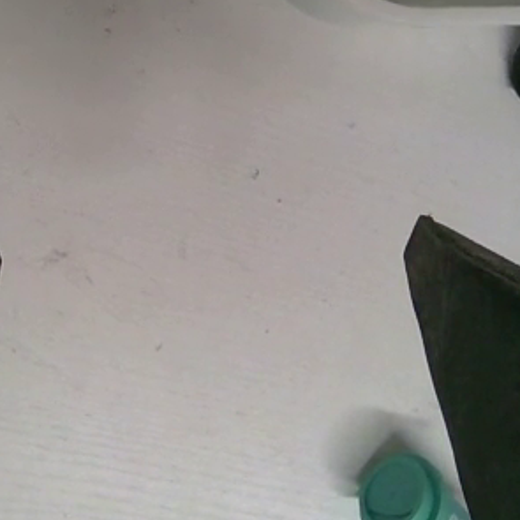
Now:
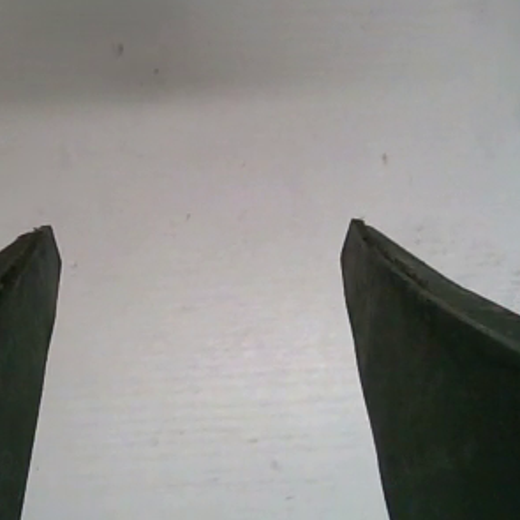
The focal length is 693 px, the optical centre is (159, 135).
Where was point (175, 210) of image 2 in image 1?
[257, 323]
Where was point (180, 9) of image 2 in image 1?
[313, 156]
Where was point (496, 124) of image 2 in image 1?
hidden
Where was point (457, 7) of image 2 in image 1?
[514, 224]
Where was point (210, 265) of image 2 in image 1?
[271, 379]
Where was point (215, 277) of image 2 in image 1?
[272, 391]
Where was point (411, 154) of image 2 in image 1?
hidden
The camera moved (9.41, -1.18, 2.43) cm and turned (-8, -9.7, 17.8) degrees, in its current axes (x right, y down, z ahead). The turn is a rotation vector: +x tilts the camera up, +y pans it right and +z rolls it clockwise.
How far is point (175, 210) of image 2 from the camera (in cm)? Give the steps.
In image 1: (257, 323)
Lens distortion: small
Without the rotation = (257, 323) rotated by (8, 9.7, -17.8) degrees = (415, 172)
Disparity in x = 415 - 175 = 240 px
Pixels from centre = 415 - 159 = 256 px
Depth = (focal length * move right - pixels from centre * move ahead) / disparity = (693 * 9.41 - 256 * 2.43) / 240 = (6521.13 - 622.08) / 240 = 5899.05 / 240 = 24.6 cm
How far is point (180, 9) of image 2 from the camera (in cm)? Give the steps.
In image 1: (313, 156)
Lens distortion: small
Without the rotation = (313, 156) rotated by (8, 9.7, -17.8) degrees = (426, -12)
Disparity in x = 426 - 180 = 246 px
Pixels from centre = 426 - 159 = 267 px
Depth = (focal length * move right - pixels from centre * move ahead) / disparity = (693 * 9.41 - 267 * 2.43) / 246 = (6521.13 - 648.81) / 246 = 5872.32 / 246 = 23.9 cm
